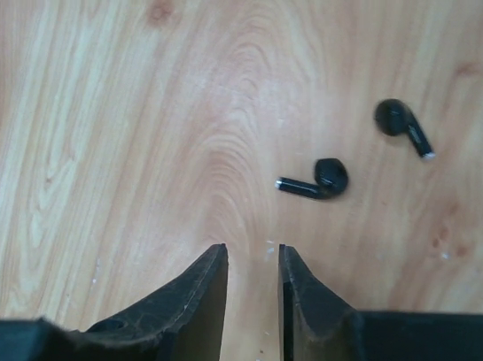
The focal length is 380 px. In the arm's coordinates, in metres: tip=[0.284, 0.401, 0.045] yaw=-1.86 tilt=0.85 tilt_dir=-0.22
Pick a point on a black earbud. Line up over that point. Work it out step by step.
Black earbud: pixel (331, 172)
Where the gripper would land: (256, 246)
Offset right in the picture ≈ 0.034 m
Offset up in the picture ≈ 0.033 m
Picture right, in the arm's axes = (cos(yaw), sin(yaw)) = (cos(-1.86), sin(-1.86)) = (-0.285, -0.958)
Picture up, in the arm's axes = (-sin(yaw), cos(yaw)) = (0.958, -0.285)
Move = offset right × picture right + offset up × picture up = 0.034 × (-0.285, -0.958) + 0.033 × (0.958, -0.285) = (0.022, -0.042) m
Target = tip + move = (0.284, 0.401) + (0.022, -0.042) = (0.306, 0.359) m
Distance to move = √(0.022² + (-0.042)²) = 0.047 m
Lined up already (within 0.02 m)? 0.047 ≥ 0.02, so no
